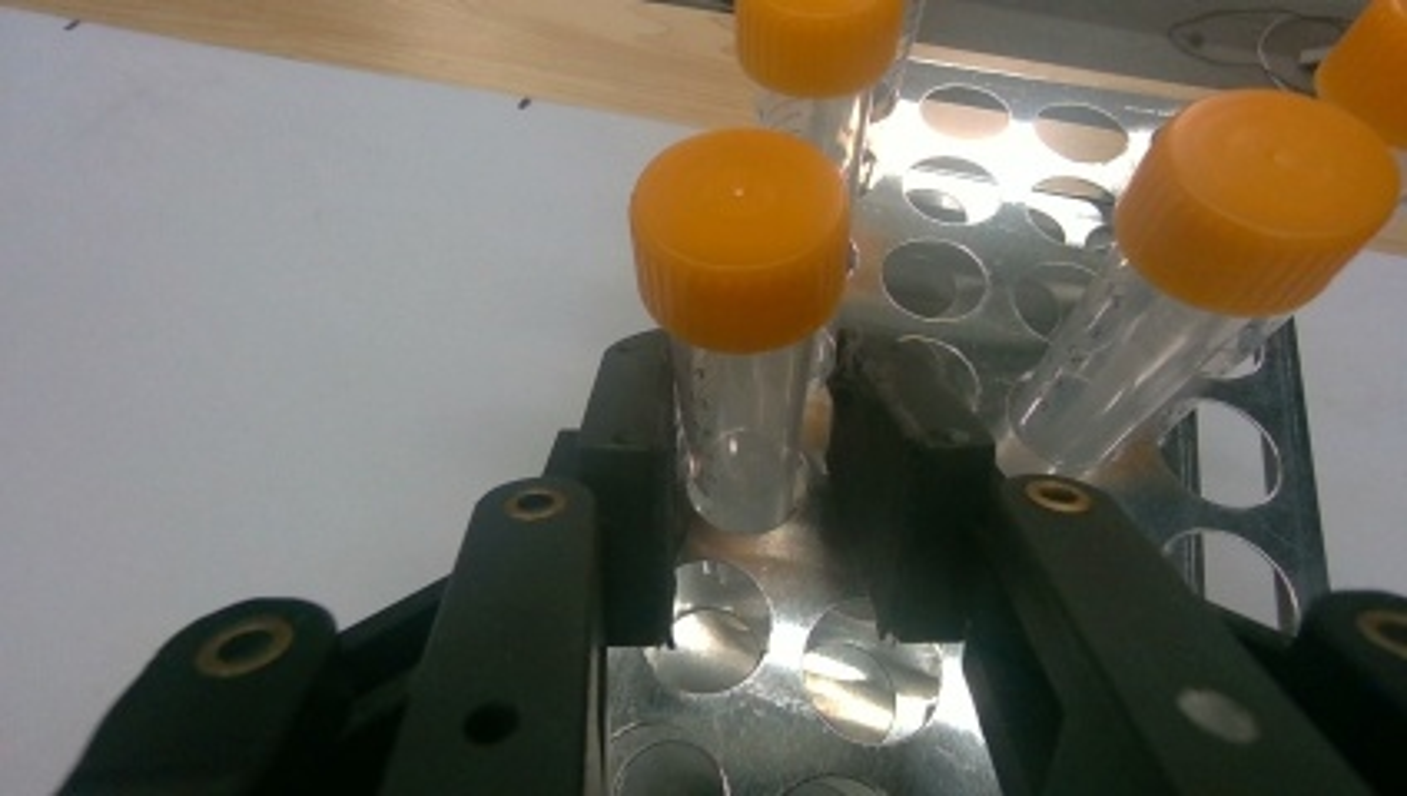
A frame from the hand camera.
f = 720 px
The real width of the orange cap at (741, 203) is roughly 1.7 cm.
